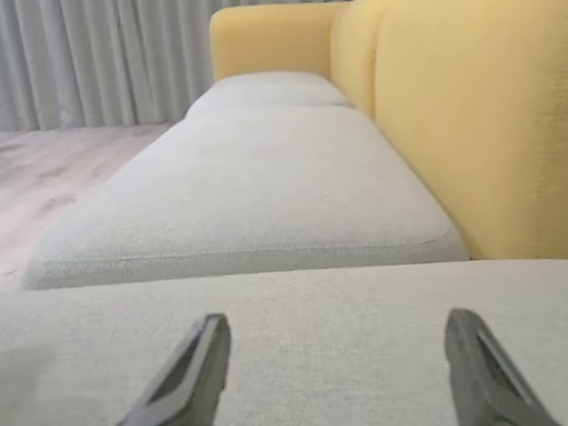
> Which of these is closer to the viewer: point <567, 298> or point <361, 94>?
Point <567, 298>
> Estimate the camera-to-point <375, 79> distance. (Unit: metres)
About 1.67 metres
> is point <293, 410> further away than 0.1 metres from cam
Yes
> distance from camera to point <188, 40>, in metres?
About 3.61 metres
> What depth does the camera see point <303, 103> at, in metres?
About 1.73 metres
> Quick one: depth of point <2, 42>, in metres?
About 3.60 metres
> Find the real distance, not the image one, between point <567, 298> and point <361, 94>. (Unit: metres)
About 1.45 metres
